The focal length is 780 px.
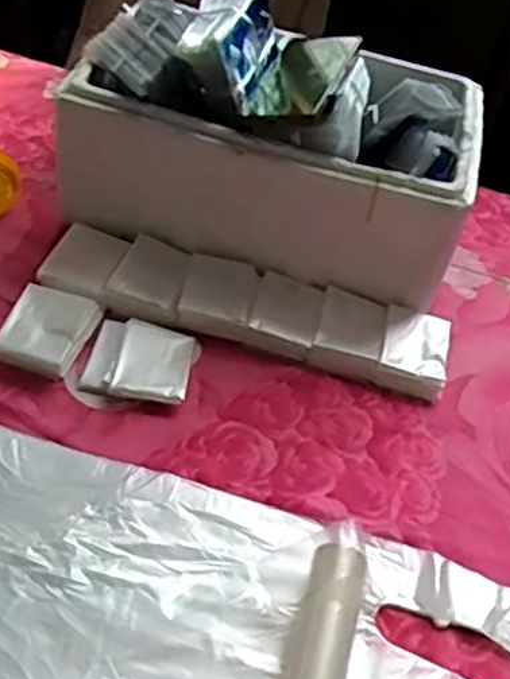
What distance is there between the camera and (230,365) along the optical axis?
725mm

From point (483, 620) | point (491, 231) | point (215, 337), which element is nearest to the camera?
point (483, 620)

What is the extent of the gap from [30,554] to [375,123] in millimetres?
482

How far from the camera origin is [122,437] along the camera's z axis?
0.65 m

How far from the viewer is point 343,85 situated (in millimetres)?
719

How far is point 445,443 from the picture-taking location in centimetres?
69.2

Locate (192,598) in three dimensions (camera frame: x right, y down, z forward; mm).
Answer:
(-44, 182, 540)

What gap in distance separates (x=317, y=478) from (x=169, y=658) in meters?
0.20

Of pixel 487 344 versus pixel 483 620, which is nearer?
pixel 483 620

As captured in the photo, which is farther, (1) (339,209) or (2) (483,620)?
(1) (339,209)

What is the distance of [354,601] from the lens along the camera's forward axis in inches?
21.02

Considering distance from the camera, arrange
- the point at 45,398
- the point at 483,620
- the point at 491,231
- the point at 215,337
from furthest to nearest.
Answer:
1. the point at 491,231
2. the point at 215,337
3. the point at 45,398
4. the point at 483,620

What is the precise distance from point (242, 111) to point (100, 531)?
396mm

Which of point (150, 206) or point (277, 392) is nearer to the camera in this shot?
point (277, 392)

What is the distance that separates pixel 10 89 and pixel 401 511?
72.7cm

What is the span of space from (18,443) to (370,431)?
30.1 centimetres

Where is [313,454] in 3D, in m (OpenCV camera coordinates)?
(0.050, 0.099, 0.665)

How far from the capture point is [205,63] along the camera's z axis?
70.8 cm

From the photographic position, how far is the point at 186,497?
0.61 metres

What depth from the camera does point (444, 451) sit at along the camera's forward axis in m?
0.69

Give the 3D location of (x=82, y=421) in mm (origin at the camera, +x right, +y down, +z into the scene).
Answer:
(-145, 69, 658)

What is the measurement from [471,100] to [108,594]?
616 millimetres

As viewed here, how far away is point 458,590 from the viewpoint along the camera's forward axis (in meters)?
0.57
